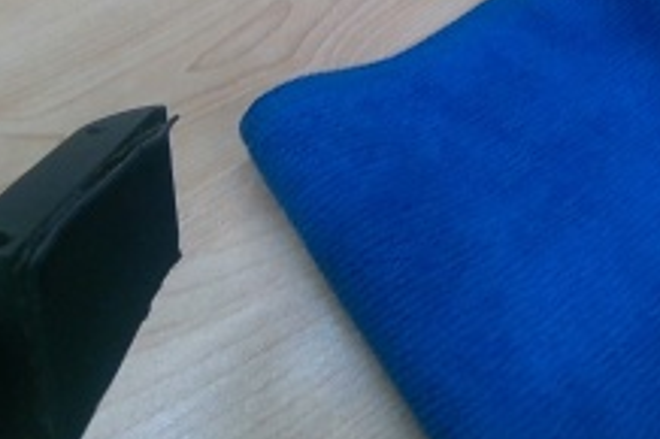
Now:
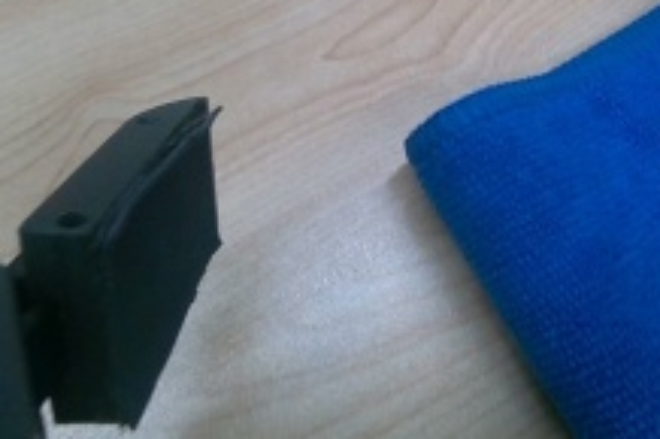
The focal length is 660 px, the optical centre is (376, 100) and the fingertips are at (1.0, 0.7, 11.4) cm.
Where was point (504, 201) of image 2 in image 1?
[306, 167]
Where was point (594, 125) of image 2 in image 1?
[412, 104]
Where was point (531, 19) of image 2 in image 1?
[372, 22]
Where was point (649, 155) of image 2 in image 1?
[464, 127]
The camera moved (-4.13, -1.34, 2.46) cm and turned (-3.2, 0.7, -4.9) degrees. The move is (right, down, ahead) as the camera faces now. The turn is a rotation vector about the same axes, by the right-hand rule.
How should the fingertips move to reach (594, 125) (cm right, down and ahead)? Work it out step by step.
Match in image 1: (412, 104)
Lens distortion: small
With the camera's turn undone = (412, 104) rotated by (3.2, -0.7, 4.9) degrees = (405, 70)
Disparity in x = 405 - 594 = -189 px
Pixels from centre = 405 - 376 = 29 px
Depth = (focal length * move right - pixels from centre * move ahead) / disparity = (660 * (-4.13) - 29 * 2.46) / (-189) = (-2725.8 - 71.34) / (-189) = -2797.14 / (-189) = 14.8 cm
Right of the camera = (x - centre x) * depth / focal length = (594 - 376) * 14.8 / 660 = 4.9 cm
Down from the camera = (y - centre y) * depth / focal length = (125 - 100) * 14.8 / 660 = 0.6 cm
From the fingertips = (right, down, depth) - fingertips = (4.9, 0.6, 14.8) - (1.0, 0.7, 11.4) = (3.9, -0.1, 3.4) cm
Between the fingers? no
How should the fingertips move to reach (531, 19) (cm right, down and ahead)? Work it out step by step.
Match in image 1: (372, 22)
Lens distortion: small
With the camera's turn undone = (372, 22) rotated by (3.2, -0.7, 4.9) degrees = (372, -16)
Disparity in x = 372 - 531 = -159 px
Pixels from centre = 372 - 376 = -4 px
Depth = (focal length * move right - pixels from centre * move ahead) / disparity = (660 * (-4.13) - (-4) * 2.46) / (-159) = (-2725.8 - (-9.84)) / (-159) = -2715.96 / (-159) = 17.1 cm
Right of the camera = (x - centre x) * depth / focal length = (531 - 376) * 17.1 / 660 = 4.0 cm
Down from the camera = (y - centre y) * depth / focal length = (19 - 100) * 17.1 / 660 = -2.1 cm
From the fingertips = (right, down, depth) - fingertips = (4.0, -2.1, 17.1) - (1.0, 0.7, 11.4) = (3.0, -2.8, 5.7) cm
Between the fingers? no
